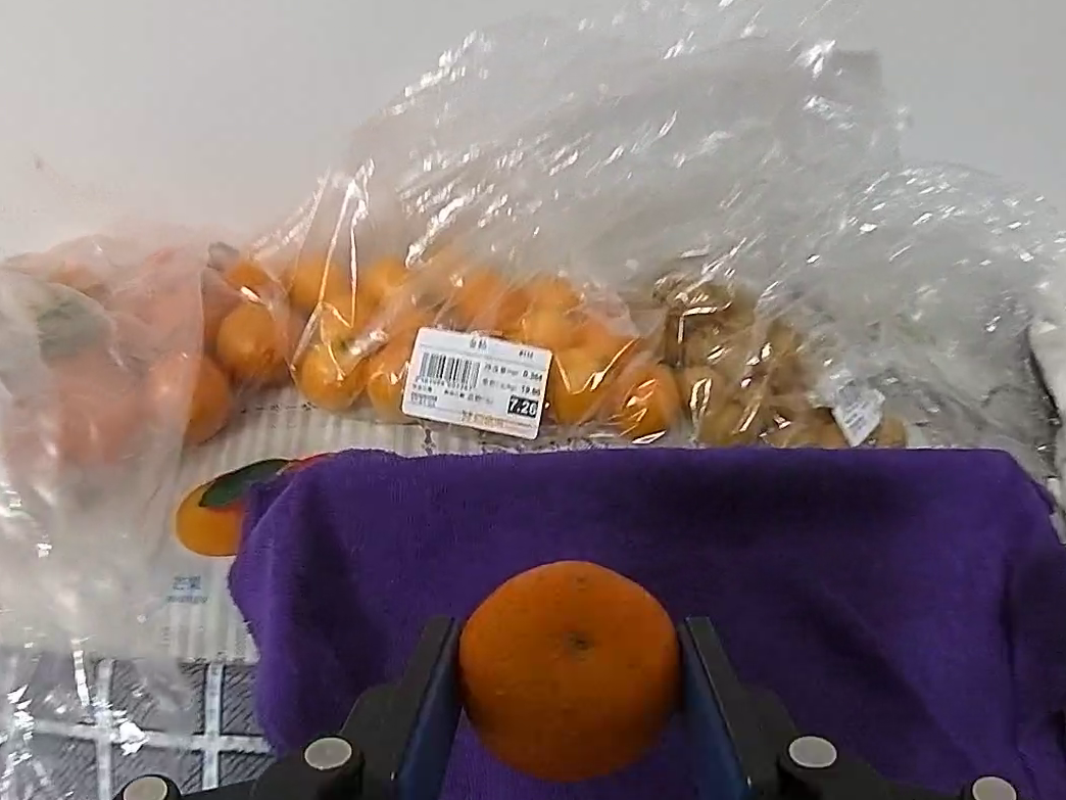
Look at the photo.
Input: Next: overall length of the barcode label at column 473, row 380. Measure in m.
Output: 0.057 meters
Input: Looking at the picture, what's the actual width of the orange at column 569, row 657? Measure in m.
Output: 0.038 meters
Input: Planning a pinch grasp on the barcode label at column 473, row 380: how wide is it? Measure in m.
Output: 0.038 meters
Input: How far away from the viewer does the barcode label at column 473, row 380 sit? Measure in m.
Output: 0.252 meters
